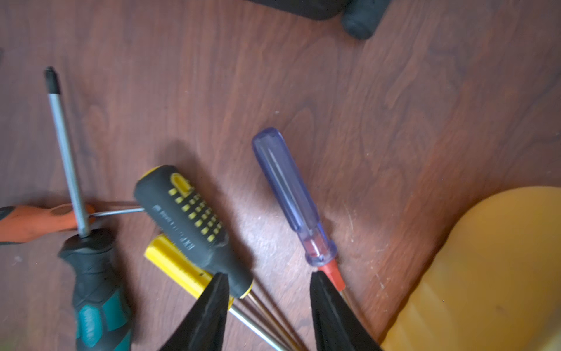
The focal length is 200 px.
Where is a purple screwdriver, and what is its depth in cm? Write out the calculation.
Position in the image: (288, 185)
Endpoints: (261, 131), (339, 291)
Size in the image = sqrt((339 - 261)**2 + (291 - 131)**2) = 178 px
Actual size ~ 10.8 cm
Distance = focal length * actual size / size in the image = 200 * 10.8 / 178 = 12.1 cm
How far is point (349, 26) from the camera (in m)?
0.102
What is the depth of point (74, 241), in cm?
12.9
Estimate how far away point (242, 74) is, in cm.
11.7
